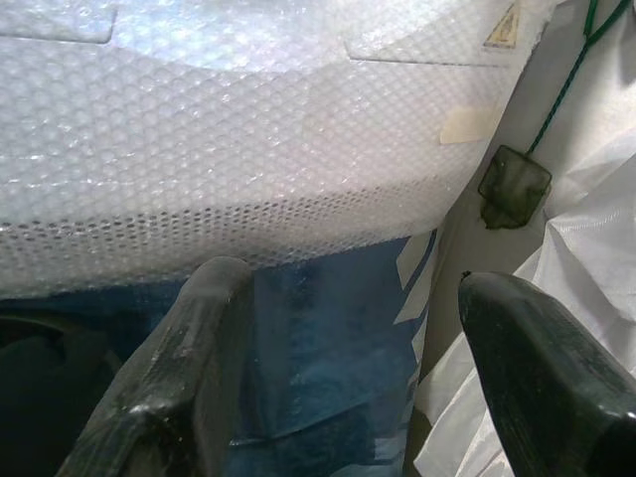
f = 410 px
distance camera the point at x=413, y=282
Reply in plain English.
18.6 inches or so.
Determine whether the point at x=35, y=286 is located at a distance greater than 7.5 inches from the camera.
Yes.
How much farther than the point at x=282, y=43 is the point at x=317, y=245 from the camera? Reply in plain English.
By about 5.1 inches.
